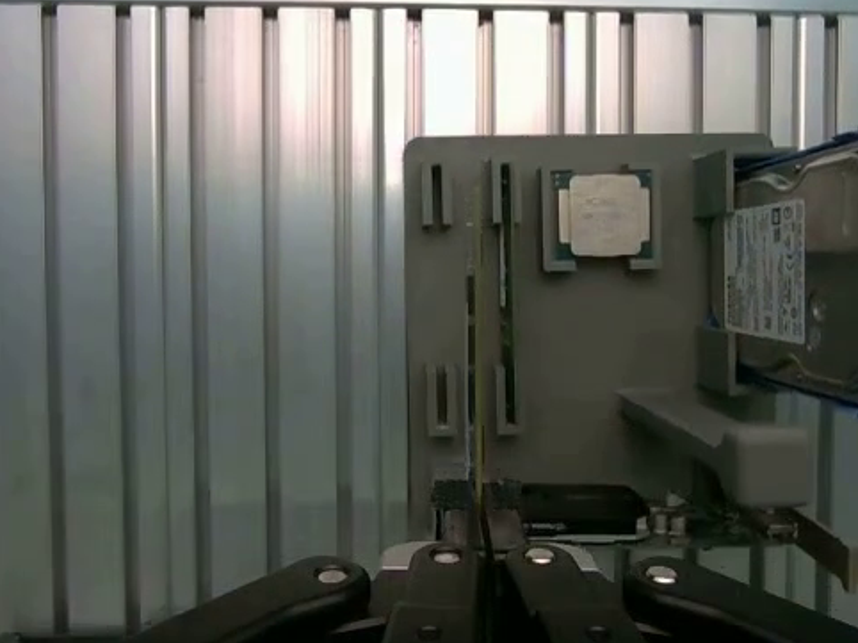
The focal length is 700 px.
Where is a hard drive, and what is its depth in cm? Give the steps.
Pixel: (830, 305)
Edges: (819, 148), (832, 397)
Apparent size = sqrt((832 - 819)^2 + (397 - 148)^2) = 249 px
Real size ≈ 10.2 cm
Depth = focal length * real size / apparent size = 700 * 10.2 / 249 = 28.7 cm
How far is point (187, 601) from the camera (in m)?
0.388
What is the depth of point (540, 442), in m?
0.386
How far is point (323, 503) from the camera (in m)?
0.391
